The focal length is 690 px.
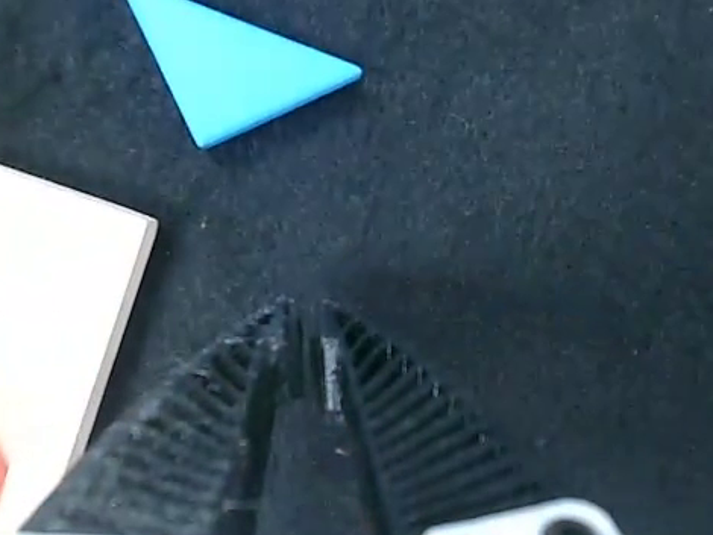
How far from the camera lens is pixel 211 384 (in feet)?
0.348

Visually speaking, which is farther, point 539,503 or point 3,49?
point 3,49

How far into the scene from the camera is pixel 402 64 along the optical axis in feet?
0.449

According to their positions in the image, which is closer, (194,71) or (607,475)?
(194,71)

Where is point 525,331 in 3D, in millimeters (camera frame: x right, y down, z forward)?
(35, 13, 144)

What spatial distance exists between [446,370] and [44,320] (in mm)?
80

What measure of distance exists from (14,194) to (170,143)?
3.0cm

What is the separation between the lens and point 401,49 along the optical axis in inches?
5.38

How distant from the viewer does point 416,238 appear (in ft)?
0.462

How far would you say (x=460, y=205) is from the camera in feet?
0.461

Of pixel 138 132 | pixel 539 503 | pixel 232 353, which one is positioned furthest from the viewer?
pixel 138 132

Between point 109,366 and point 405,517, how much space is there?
0.077 m

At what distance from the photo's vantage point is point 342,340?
120 mm

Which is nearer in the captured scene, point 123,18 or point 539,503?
point 539,503

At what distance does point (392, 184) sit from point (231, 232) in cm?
3.4

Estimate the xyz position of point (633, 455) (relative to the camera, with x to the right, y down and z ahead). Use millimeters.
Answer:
(59, 40, 149)

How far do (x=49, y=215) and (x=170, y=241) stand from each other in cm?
2.3

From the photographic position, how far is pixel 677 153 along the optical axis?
143 mm

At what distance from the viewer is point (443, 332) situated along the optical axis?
0.143 m

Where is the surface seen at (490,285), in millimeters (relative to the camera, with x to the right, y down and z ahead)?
(28, 4, 143)

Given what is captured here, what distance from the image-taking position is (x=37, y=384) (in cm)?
13.6

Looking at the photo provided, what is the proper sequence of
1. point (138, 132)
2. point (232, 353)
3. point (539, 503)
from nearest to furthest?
1. point (539, 503)
2. point (232, 353)
3. point (138, 132)

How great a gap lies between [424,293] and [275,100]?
0.160 feet
